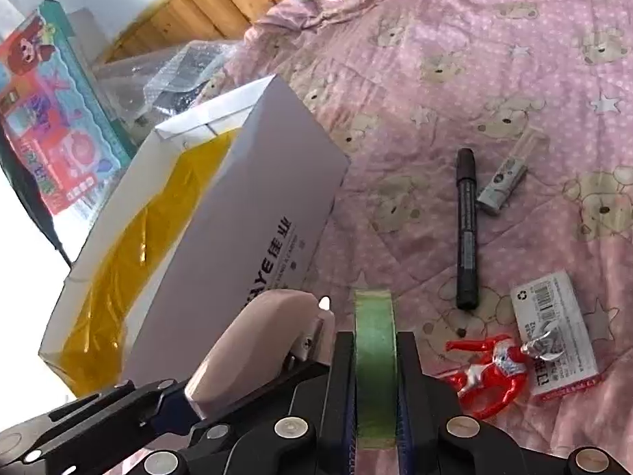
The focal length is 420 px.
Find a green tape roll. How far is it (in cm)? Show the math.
Position in the image: (375, 363)
Edge pixels: (354, 369), (398, 369)
Apparent size = 398 - 354 = 44 px
True size: about 1.1 cm
Distance from the camera = focal length * true size / apparent size = 420 * 1.1 / 44 = 10.5 cm
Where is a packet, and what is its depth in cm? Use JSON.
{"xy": [556, 336], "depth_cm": 21.2}
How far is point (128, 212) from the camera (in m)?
0.430
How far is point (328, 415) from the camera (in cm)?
8.2
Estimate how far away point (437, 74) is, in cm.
42.9
